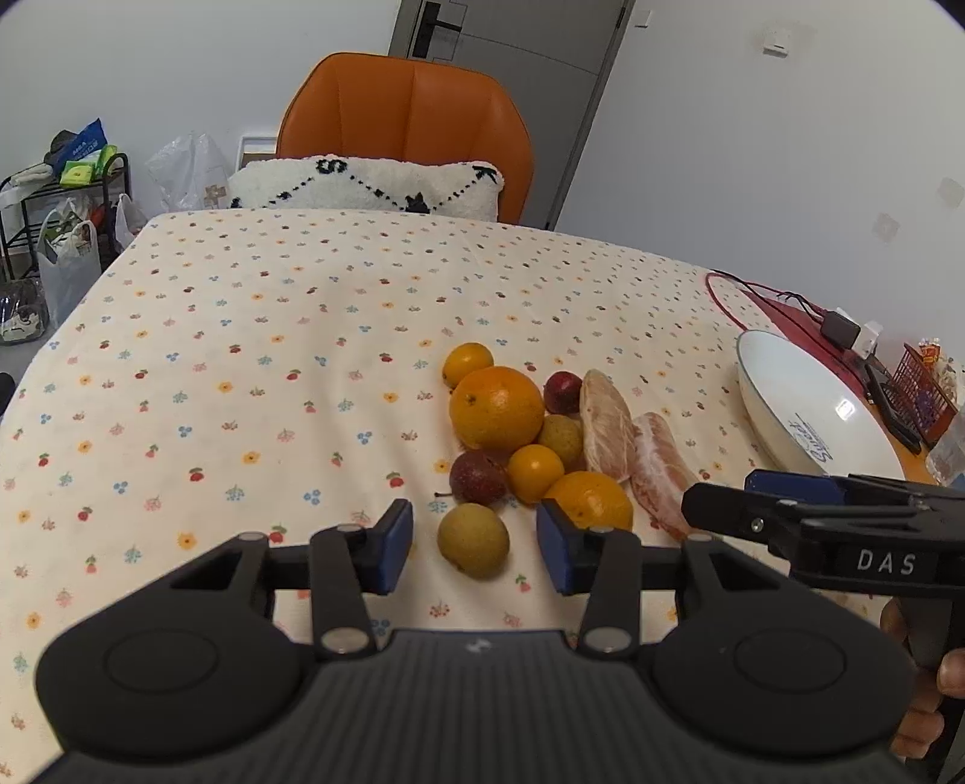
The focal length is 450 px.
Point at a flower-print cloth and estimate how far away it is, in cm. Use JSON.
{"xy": [249, 374], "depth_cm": 20.9}
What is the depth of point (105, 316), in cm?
20.9
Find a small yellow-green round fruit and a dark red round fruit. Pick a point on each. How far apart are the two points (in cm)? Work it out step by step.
Small yellow-green round fruit: at (474, 537), depth: about 15.7 cm
Dark red round fruit: at (477, 480), depth: about 17.6 cm
Gap in the image plane: about 1.8 cm
Depth gap = 17.6 - 15.7 = 1.9 cm
Straight-line distance = sqrt(gap in the image plane^2 + depth gap^2) = sqrt(1.8^2 + 1.9^2) = 2.6 cm
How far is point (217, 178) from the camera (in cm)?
120.3
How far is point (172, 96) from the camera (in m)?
1.06
